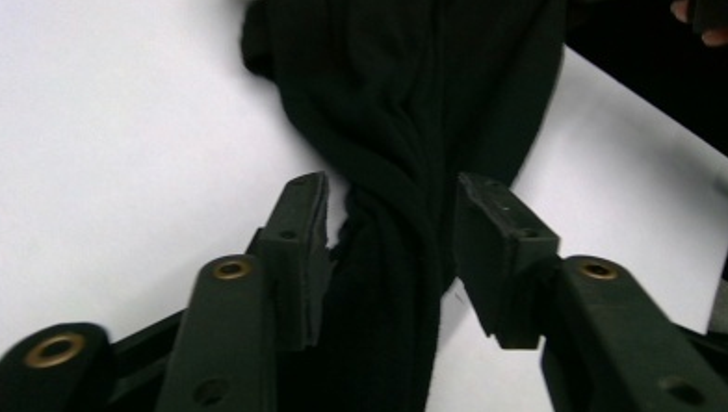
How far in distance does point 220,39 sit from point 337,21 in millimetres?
75

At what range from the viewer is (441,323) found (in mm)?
178

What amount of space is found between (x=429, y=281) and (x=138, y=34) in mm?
214

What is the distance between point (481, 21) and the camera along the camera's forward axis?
0.256 meters

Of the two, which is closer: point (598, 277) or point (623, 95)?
point (598, 277)

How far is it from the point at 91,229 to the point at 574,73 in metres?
0.366

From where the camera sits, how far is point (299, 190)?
0.327 feet

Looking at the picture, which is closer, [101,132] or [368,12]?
[101,132]

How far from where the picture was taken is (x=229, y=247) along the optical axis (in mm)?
181

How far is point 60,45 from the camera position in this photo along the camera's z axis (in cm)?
21.1

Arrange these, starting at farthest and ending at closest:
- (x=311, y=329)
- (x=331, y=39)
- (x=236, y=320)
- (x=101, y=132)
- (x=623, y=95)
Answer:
(x=623, y=95) > (x=331, y=39) > (x=101, y=132) > (x=311, y=329) > (x=236, y=320)

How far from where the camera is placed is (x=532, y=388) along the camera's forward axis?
7.38 inches

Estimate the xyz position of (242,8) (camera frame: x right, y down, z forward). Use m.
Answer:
(-0.081, -0.132, 0.266)

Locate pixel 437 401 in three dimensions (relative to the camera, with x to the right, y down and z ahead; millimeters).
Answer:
(31, 83, 172)

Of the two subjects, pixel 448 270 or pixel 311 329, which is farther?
pixel 448 270

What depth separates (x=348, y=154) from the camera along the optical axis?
0.695 ft

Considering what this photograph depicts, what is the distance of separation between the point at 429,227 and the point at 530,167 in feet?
0.371

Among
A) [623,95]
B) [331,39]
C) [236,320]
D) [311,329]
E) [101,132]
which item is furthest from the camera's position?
[623,95]

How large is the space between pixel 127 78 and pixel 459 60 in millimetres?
193

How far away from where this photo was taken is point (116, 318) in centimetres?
15.4

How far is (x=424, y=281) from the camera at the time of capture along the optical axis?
181mm

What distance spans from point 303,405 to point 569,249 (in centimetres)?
17.6

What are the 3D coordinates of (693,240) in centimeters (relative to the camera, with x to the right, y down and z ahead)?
(22.8, 2.4, 27.6)
